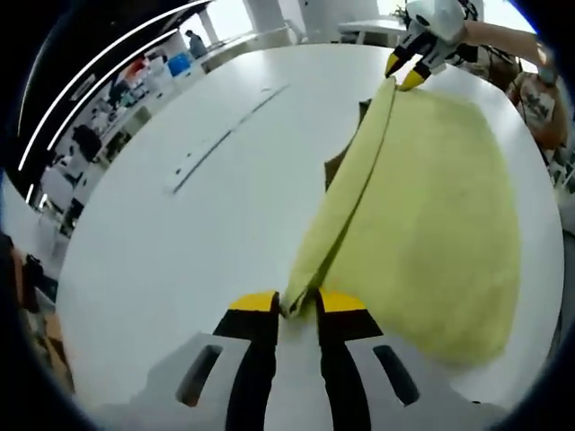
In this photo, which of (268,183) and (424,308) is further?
(268,183)

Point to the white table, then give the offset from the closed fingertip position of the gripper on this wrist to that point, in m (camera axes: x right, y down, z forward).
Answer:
[180,242], offset (-0.123, -0.017, 0.055)

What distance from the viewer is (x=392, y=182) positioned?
0.517 feet

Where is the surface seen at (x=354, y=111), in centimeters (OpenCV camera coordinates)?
(8.0, -13.7, 22.5)

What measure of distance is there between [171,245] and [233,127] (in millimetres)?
196

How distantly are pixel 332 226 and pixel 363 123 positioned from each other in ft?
0.437

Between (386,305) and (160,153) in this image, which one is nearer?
(386,305)

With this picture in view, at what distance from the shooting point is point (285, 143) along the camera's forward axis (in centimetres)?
21.8

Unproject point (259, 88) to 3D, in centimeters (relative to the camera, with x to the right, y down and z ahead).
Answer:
(-7.7, -26.3, 33.9)

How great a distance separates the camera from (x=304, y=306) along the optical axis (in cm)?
11.9

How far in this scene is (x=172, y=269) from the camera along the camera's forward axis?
16.5cm

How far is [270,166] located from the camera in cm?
20.2

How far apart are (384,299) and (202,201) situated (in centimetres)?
20.4

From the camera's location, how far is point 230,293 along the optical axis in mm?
141

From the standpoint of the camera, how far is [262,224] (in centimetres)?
16.8

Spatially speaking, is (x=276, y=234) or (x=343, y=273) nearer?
(x=343, y=273)

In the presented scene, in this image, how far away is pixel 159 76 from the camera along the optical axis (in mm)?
1239

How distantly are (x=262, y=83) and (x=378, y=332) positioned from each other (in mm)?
455
